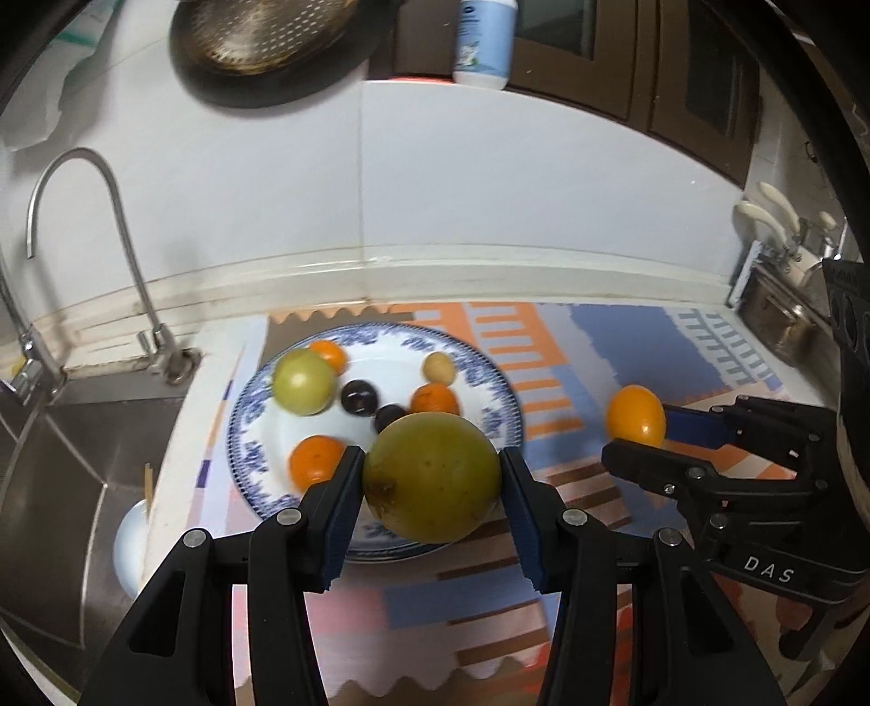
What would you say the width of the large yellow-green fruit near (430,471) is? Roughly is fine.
~0.05 metres
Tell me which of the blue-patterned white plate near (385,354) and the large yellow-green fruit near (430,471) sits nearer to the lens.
the large yellow-green fruit
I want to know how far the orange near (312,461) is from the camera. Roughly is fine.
~0.18 metres
